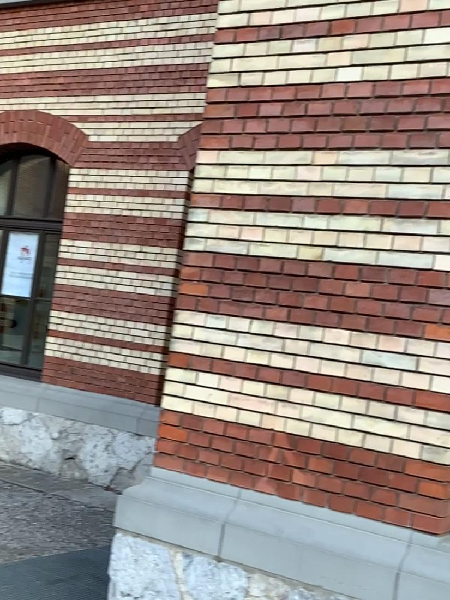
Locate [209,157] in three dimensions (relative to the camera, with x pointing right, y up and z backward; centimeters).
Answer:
(-8, 69, -423)

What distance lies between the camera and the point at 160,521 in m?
3.95

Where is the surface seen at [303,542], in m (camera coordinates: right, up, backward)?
(0.33, -1.01, -3.57)

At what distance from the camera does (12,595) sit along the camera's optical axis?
4.94 meters

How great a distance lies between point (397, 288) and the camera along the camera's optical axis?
141 inches

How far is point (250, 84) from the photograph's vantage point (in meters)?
4.14

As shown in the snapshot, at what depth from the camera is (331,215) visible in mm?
3791

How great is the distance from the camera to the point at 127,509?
408 centimetres

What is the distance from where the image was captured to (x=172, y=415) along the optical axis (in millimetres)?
4126

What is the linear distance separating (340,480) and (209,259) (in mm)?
1224

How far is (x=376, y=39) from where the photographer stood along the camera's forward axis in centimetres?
379

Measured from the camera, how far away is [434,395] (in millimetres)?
3467

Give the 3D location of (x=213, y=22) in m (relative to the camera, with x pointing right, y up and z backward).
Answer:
(-0.06, 1.35, -4.32)

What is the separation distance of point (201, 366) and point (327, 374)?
0.66 meters
